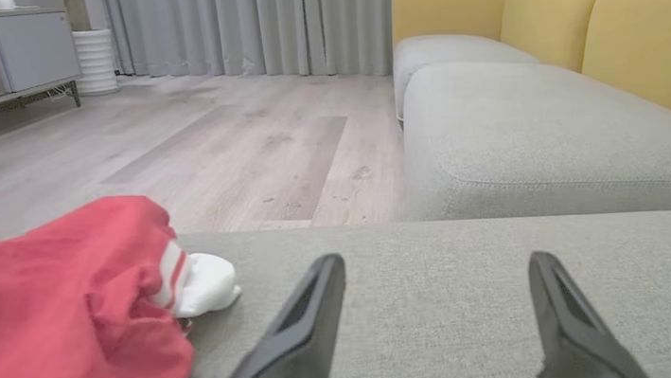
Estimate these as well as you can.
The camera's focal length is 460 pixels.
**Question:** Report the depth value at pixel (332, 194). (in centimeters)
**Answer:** 145.2 cm.

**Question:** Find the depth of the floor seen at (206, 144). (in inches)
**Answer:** Maybe 80.1 in.

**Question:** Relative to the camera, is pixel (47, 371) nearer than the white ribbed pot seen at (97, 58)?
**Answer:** yes

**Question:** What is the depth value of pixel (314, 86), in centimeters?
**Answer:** Depth: 319.4 cm.

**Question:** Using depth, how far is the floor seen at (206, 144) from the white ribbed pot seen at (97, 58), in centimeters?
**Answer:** About 143.8 cm.

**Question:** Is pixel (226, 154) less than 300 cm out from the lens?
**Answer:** yes

